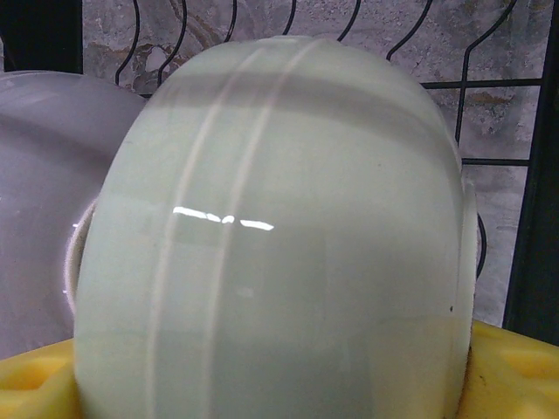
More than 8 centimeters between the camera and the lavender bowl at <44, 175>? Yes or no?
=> Yes
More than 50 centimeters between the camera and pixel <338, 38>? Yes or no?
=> No
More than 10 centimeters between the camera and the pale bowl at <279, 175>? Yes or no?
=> No
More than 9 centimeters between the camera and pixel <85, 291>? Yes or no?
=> No
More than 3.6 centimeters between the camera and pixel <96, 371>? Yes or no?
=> Yes
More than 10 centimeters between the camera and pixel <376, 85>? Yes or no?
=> No
